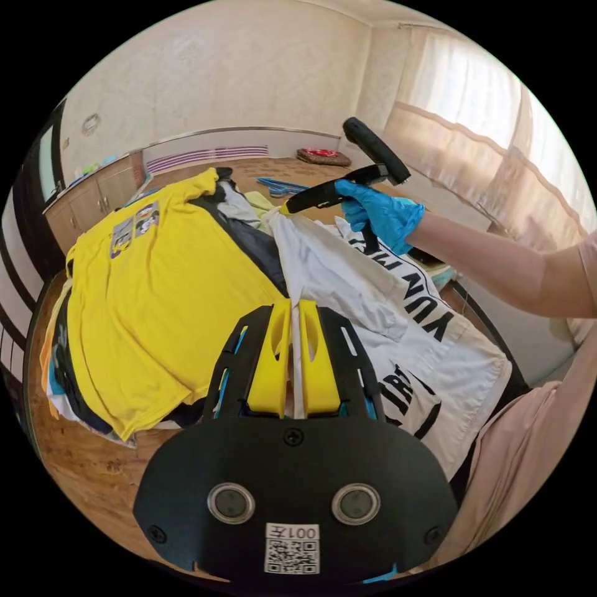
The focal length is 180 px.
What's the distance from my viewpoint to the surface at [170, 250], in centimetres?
29 centimetres
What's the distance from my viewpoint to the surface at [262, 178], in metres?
0.80 metres
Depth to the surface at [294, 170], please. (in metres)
1.14 metres
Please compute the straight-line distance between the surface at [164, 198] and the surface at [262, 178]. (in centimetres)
60 centimetres
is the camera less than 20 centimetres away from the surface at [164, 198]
no
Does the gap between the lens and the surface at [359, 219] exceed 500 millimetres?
no
